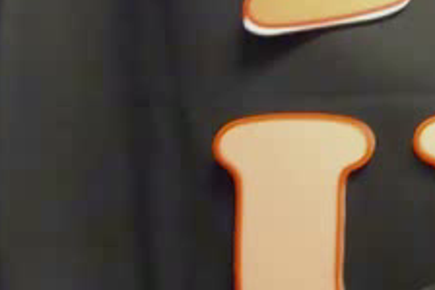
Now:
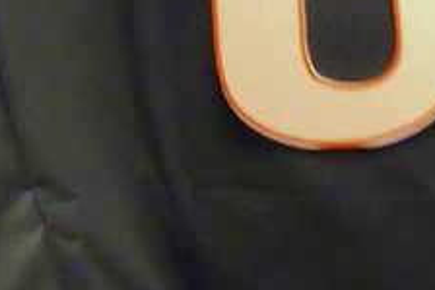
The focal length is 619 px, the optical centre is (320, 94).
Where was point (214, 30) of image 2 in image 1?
[236, 251]
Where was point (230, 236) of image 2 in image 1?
out of view
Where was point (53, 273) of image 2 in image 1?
out of view
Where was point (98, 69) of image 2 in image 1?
[102, 260]
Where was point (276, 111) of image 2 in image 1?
out of view
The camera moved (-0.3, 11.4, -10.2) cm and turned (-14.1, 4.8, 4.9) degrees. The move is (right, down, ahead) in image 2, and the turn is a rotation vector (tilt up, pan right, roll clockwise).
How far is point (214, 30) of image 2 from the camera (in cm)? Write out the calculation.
In image 1: (236, 251)
Lens distortion: too large to triangulate
Estimated depth ≈ 73.2 cm
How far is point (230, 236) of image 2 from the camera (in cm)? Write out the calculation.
In image 1: out of view, so can't triangulate
Estimated depth ≈ 76.1 cm
